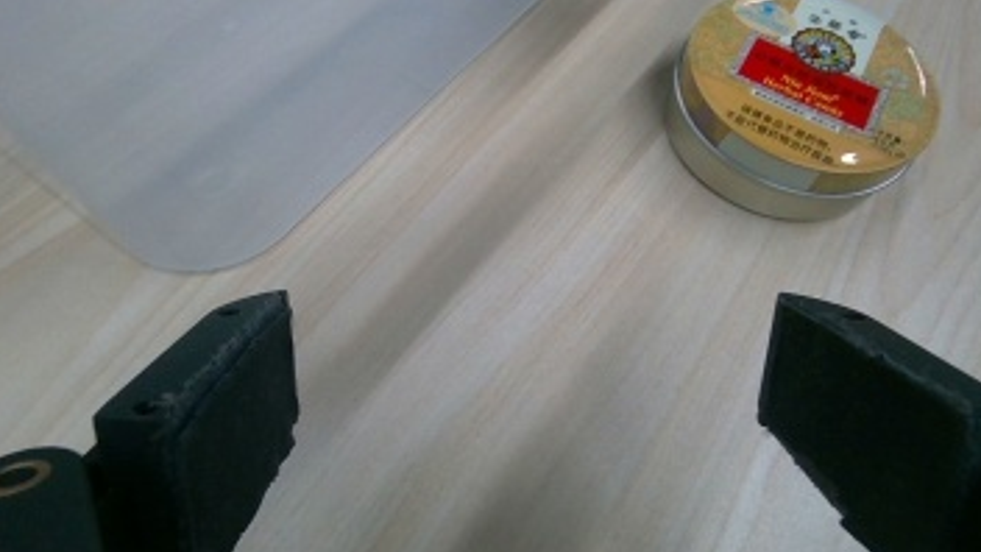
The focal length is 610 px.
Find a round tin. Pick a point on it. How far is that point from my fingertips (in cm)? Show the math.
Where the fingertips would meet: pixel (528, 327), depth ≈ 11.4 cm
Round tin: pixel (804, 115), depth ≈ 16.1 cm
Forward = object depth - fingertip depth = 16.1 - 11.4 = 4.7 cm
Right of the fingertips ≈ 7.8 cm
Down from the fingertips ≈ -5.3 cm
Distance = √(forward² + right² + down²) = √(4.7² + 7.8² + (-5.3)²) = 10.5 cm
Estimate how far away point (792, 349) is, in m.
0.087
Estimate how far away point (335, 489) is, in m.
0.136
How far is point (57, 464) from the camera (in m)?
0.063
